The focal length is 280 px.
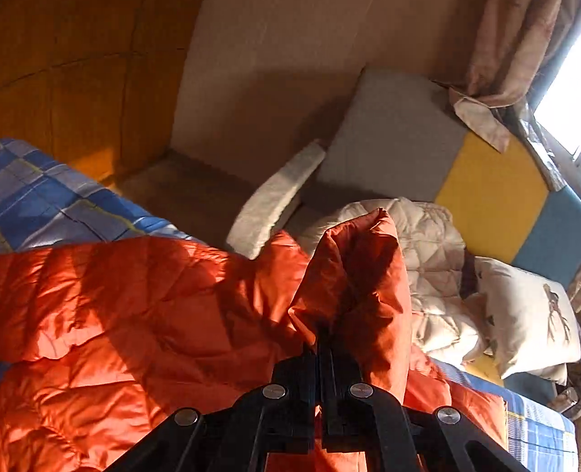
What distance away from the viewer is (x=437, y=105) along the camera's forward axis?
707 millimetres

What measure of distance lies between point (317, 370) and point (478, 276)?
28.38 inches

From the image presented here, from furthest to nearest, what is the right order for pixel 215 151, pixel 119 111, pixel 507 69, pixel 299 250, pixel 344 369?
pixel 215 151 → pixel 119 111 → pixel 507 69 → pixel 299 250 → pixel 344 369

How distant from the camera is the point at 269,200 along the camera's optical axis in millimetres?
547

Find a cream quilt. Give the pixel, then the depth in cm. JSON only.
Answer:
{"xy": [437, 255], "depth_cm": 68.1}

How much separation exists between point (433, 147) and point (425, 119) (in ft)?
0.298

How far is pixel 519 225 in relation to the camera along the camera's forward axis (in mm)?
718

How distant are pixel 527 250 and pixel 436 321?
23.01 inches

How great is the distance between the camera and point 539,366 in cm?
46.1

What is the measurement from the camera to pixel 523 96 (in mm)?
580

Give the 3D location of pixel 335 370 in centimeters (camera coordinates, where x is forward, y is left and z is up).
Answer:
(8.9, -1.5, -4.7)

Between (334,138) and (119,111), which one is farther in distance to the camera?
(119,111)

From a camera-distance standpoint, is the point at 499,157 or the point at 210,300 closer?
the point at 210,300

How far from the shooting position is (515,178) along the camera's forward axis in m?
0.685

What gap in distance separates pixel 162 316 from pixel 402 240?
1.934 feet

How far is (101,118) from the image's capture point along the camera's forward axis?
930mm

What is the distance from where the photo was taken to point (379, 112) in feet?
2.503

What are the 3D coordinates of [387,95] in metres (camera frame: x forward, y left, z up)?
(0.744, -0.282, 0.436)
